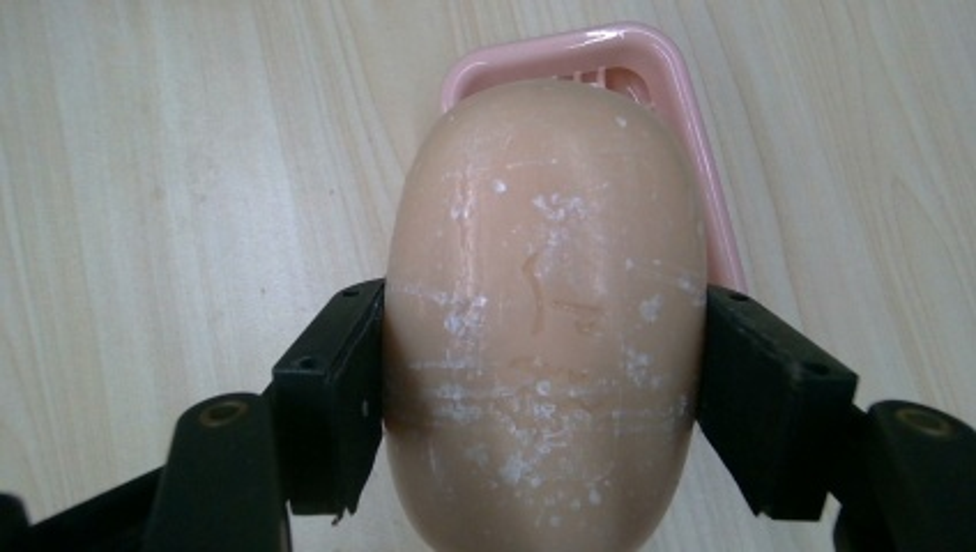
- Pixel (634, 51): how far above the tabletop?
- About 34 millimetres.
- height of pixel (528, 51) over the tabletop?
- About 35 millimetres.
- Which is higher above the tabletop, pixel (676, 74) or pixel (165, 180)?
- Pixel (676, 74).
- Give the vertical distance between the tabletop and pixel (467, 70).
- About 35 millimetres.
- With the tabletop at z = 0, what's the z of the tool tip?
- About 77 millimetres.
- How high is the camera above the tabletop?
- About 189 millimetres.
